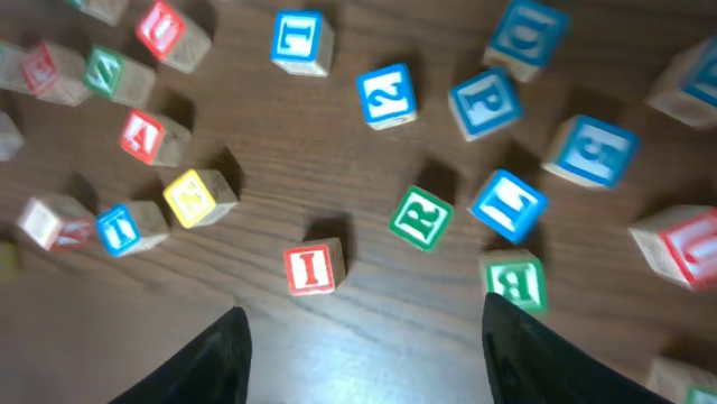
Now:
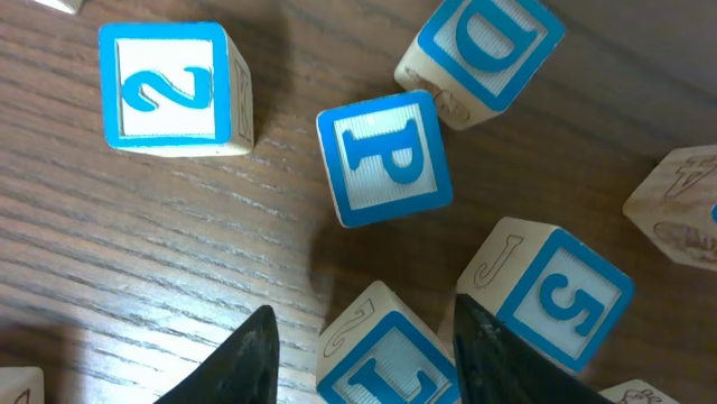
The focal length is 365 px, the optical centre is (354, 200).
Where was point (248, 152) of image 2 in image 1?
[416, 118]
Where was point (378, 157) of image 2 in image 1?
[480, 102]
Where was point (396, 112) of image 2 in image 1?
[484, 80]
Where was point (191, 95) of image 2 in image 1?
[395, 95]
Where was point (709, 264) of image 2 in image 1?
[702, 118]
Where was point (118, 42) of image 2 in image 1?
[365, 81]
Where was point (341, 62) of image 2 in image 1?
[452, 63]
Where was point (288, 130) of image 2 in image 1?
[432, 104]
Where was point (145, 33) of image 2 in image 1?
[373, 75]
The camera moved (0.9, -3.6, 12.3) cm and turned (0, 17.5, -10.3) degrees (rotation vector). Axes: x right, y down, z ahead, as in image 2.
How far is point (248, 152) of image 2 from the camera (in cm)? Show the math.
In image 1: (416, 118)
Lens distortion: small
Corrected for the turn = (416, 118) rotated by (0, -17.5, 10.3) degrees = (318, 121)
Parallax in x = 318 − 248 = 70 px
Pixels from centre = 318 − 354 = -36 px
Depth = (focal length × move right − pixels from centre × move ahead) ÷ parallax = (365 × 0.9 − (-36) × 12.3) ÷ 70 = (328.5 − (-442.8)) ÷ 70 = 771.3 ÷ 70 = 11.0 cm
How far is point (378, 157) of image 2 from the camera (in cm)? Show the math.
In image 1: (480, 102)
Lens distortion: small
Corrected for the turn = (480, 102) rotated by (0, -17.5, 10.3) degrees = (379, 121)
Parallax in y = 121 − 157 = -36 px
Pixels from centre = 121 − 200 = -79 px
Depth = (focal length × move down − pixels from centre × move ahead) ÷ parallax = (365 × (-3.6) − (-79) × 12.3) ÷ (-36) = (-1314 − (-971.7)) ÷ (-36) = -342.3 ÷ (-36) = 9.5 cm
